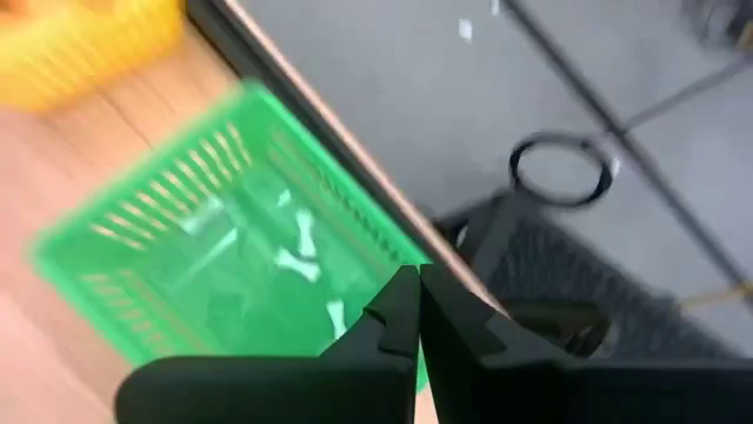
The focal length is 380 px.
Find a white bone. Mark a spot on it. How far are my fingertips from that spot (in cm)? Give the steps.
Where the fingertips would meet: at (415, 278), depth ~ 10.9 cm
White bone: at (307, 269), depth ~ 22.2 cm
Forward = object depth - fingertip depth = 22.2 - 10.9 = 11.3 cm
Right of the fingertips ~ -5.2 cm
Down from the fingertips ~ 1.4 cm
Straight-line distance = sqrt(forward**2 + right**2 + down**2) = sqrt(11.3**2 + (-5.2)**2 + 1.4**2) = 12.5 cm
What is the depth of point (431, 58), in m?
1.205
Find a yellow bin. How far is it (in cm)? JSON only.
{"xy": [74, 41], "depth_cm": 17.0}
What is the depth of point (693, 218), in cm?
132.2
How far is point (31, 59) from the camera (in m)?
0.164
